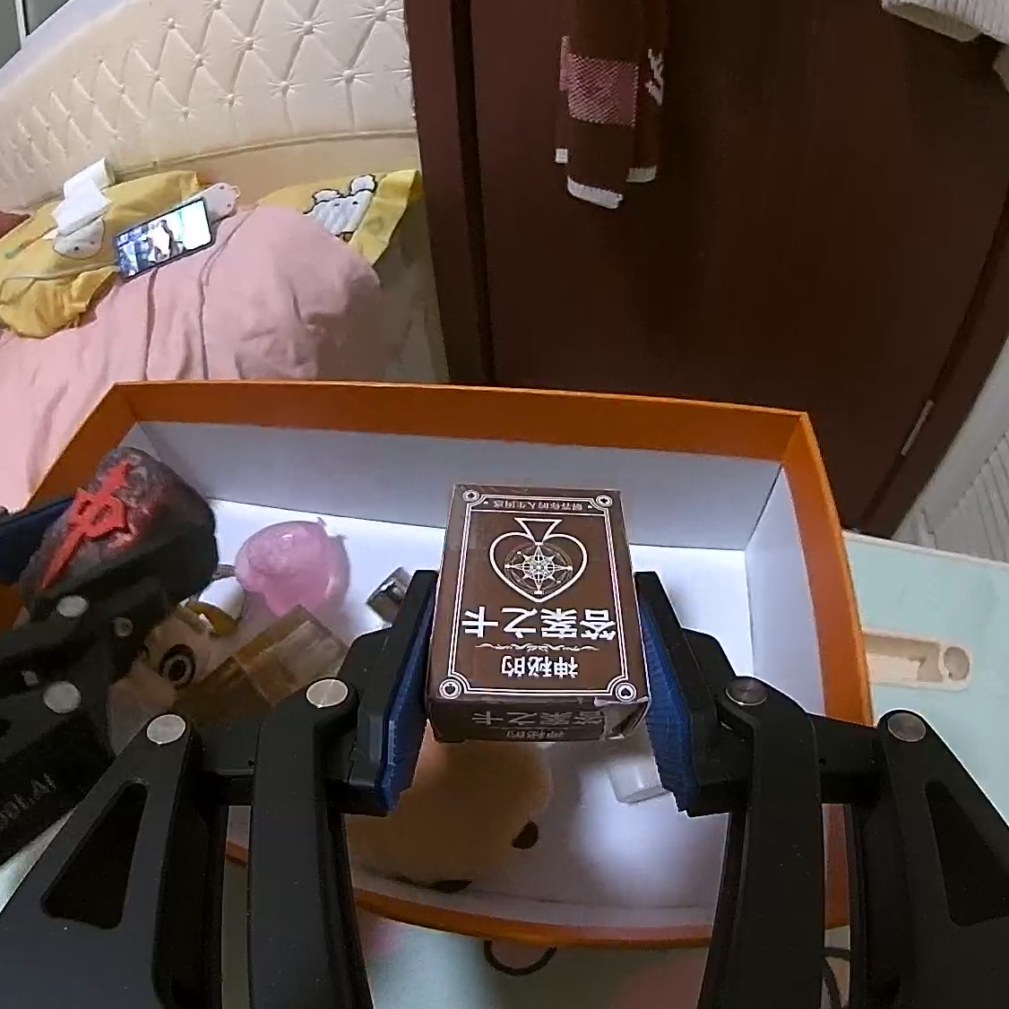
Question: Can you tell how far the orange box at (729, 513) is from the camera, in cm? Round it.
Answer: 17

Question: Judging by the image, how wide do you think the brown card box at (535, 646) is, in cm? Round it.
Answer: 4

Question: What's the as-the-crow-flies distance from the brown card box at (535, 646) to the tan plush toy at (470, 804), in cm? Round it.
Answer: 5

